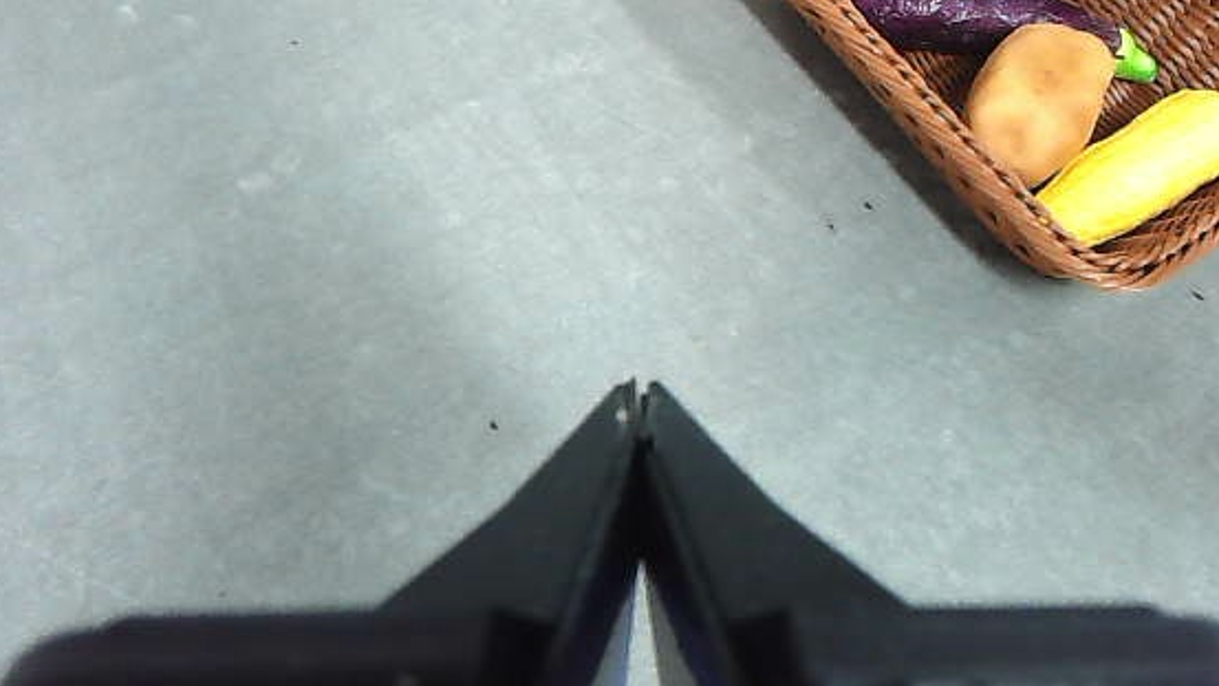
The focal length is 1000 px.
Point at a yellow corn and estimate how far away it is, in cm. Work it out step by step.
Position in the image: (1149, 166)
Edge pixels: (1123, 126), (1175, 206)
Size in the image = √((1175 − 1123)² + (206 − 126)²) = 95 px
Real size ≈ 4.4 cm
Depth = focal length × real size / size in the image = 1000 × 4.4 / 95 = 46.3 cm
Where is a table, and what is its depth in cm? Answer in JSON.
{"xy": [360, 124], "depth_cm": 50.7}
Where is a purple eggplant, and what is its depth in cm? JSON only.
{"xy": [964, 12], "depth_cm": 52.0}
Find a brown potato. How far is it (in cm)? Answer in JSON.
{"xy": [1039, 100], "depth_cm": 47.6}
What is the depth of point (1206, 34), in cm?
52.2
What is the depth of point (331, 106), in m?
0.512
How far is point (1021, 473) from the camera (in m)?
0.437
